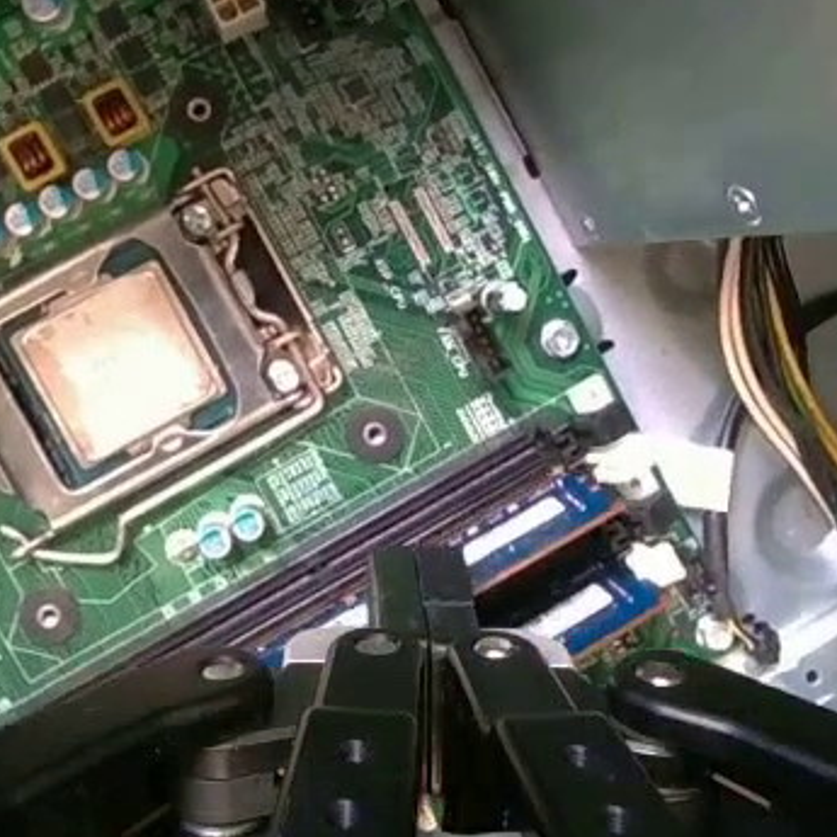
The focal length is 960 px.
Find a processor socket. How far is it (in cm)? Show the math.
Position in the image: (166, 352)
Edge pixels: (65, 262), (191, 478)
Span in pixels = √((191 − 65)² + (478 − 262)²) = 250 px
Physical span ≈ 4.9 cm
Distance from the camera = focal length × physical span ÷ span in pixels = 960 × 4.9 ÷ 250 = 18.8 cm
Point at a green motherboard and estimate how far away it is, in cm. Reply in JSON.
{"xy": [61, 195], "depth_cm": 18.4}
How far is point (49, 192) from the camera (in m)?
0.184
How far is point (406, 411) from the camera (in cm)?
19.9
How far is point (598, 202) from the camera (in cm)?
18.7
